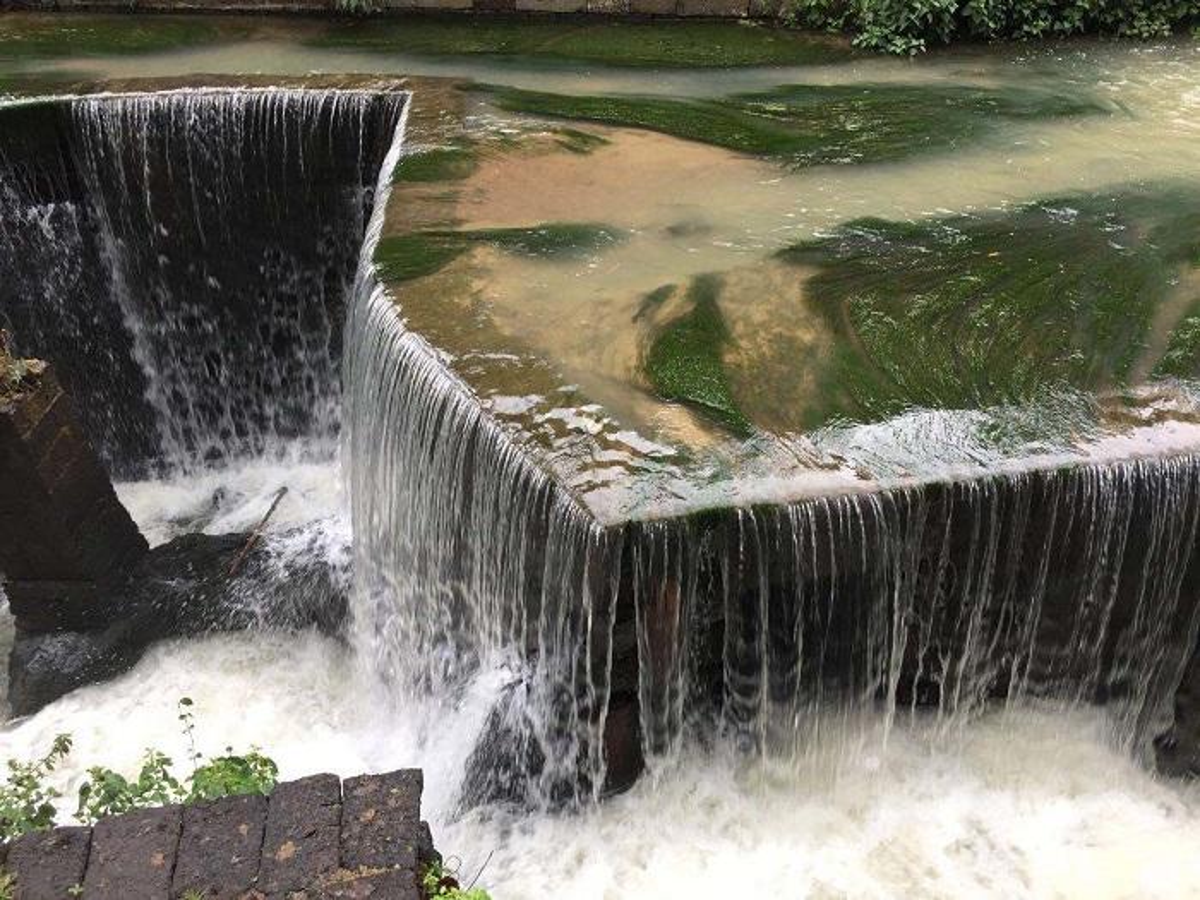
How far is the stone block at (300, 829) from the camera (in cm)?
257.6
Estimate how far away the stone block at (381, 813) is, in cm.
261.7
